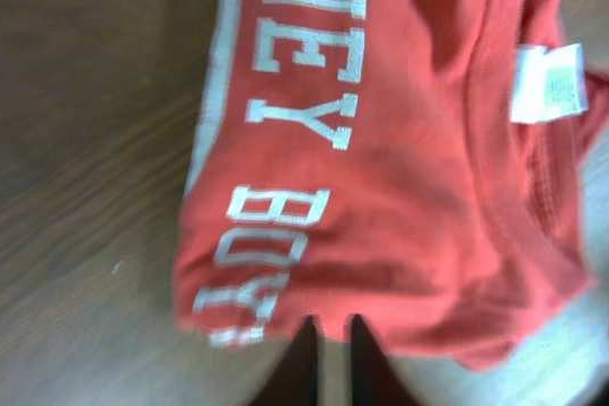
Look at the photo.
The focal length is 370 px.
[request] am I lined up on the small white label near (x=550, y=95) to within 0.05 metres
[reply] No
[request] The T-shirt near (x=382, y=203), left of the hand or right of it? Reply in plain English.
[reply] To grasp the T-shirt near (x=382, y=203), the jaws have to slide right.
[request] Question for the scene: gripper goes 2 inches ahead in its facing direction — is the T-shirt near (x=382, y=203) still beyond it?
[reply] Yes
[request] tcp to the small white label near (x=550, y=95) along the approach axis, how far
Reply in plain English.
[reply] The along-axis distance from the fingertips to the small white label near (x=550, y=95) works out to 11.8 centimetres.
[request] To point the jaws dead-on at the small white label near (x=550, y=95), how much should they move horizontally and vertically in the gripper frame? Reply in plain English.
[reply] Aligning the claw with the small white label near (x=550, y=95) in the gripper frame takes 10.8 centimetres right and 4.1 centimetres up.
